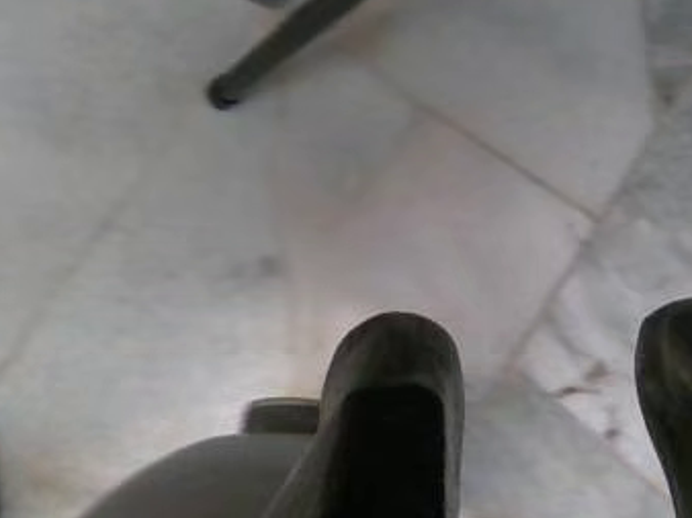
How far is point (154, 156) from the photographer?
0.65 m

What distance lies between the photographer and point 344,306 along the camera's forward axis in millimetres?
634

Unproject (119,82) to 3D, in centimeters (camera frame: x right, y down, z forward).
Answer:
(-16.8, -13.2, 65.8)

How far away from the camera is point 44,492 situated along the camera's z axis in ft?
2.07

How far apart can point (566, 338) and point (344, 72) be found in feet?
0.88

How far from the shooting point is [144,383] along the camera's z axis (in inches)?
25.02

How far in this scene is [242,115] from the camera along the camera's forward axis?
65.1cm

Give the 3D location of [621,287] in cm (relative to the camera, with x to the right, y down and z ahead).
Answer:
(21.5, 2.2, 62.3)

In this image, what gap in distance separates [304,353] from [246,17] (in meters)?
0.26

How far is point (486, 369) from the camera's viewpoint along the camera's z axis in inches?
24.57

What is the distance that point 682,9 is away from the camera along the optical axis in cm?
64.1

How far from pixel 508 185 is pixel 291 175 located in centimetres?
16.7

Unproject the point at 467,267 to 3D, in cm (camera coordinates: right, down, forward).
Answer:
(9.5, 0.6, 63.2)

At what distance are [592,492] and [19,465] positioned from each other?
431mm

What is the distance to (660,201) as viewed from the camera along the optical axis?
627mm

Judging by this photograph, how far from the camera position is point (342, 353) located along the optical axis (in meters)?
0.09

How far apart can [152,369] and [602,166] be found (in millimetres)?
379

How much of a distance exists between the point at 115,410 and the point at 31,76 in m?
0.26
